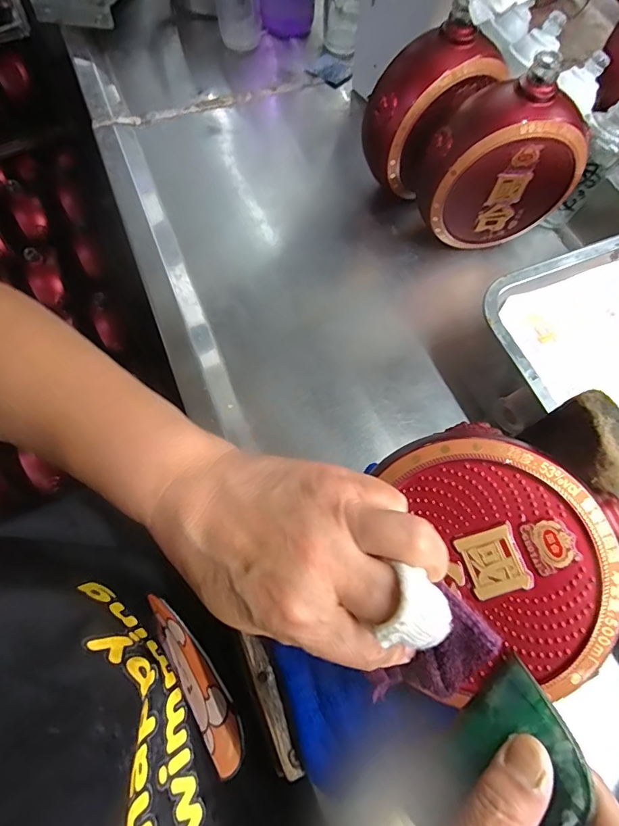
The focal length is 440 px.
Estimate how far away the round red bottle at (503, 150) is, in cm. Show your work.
Endpoints: (420, 213), (580, 112)
Actual size ≈ 16.9 cm
Size in the image = √((580 - 420)² + (213 - 112)²) = 189 px
Depth = focal length × actual size / size in the image = 440 × 16.9 / 189 = 39.3 cm
